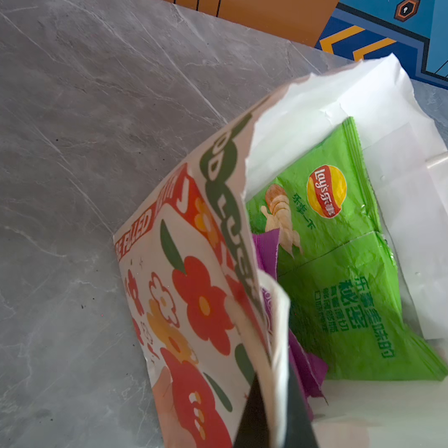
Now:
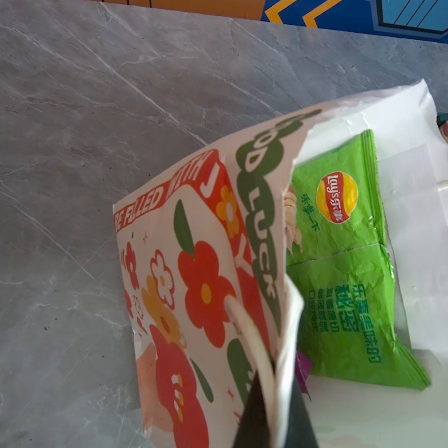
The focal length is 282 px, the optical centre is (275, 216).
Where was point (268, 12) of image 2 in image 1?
[322, 41]
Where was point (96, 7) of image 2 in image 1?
[169, 8]
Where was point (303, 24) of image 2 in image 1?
[352, 59]
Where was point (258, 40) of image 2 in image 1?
[311, 65]
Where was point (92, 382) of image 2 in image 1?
[119, 370]
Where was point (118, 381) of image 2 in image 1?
[145, 373]
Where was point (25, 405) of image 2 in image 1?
[52, 382]
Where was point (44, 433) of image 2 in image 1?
[66, 415]
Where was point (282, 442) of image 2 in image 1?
on the gripper
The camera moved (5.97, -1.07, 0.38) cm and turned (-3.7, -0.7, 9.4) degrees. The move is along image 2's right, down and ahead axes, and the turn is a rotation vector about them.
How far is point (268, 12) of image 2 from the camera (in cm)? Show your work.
Match in image 1: (322, 41)
Lens distortion: small, but non-square pixels can throw off triangulation
Estimated depth ≈ 55.3 cm
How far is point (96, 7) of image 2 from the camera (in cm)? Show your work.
Match in image 1: (169, 8)
Lens distortion: small, but non-square pixels can throw off triangulation
Estimated depth ≈ 44.0 cm
